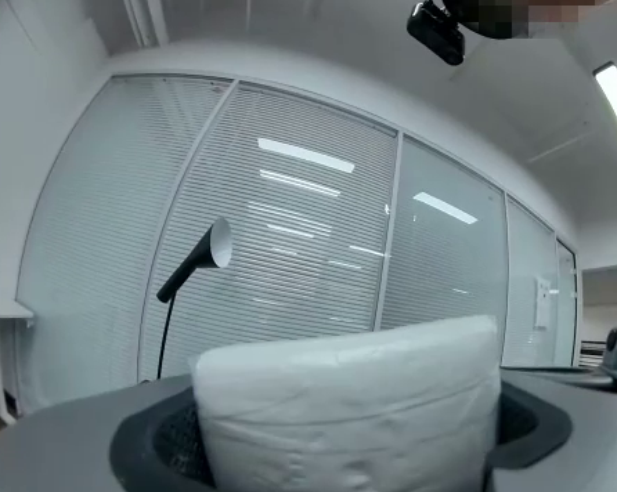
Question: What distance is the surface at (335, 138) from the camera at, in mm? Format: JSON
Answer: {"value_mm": 1132}

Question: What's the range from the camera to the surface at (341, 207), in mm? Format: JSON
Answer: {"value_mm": 1030}

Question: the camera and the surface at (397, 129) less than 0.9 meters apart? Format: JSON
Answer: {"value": false}

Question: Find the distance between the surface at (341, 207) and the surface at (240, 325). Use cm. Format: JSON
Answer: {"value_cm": 71.2}

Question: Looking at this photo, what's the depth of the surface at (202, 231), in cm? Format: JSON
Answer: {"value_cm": 91.7}

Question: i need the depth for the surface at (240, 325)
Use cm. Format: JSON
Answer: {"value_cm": 84.1}

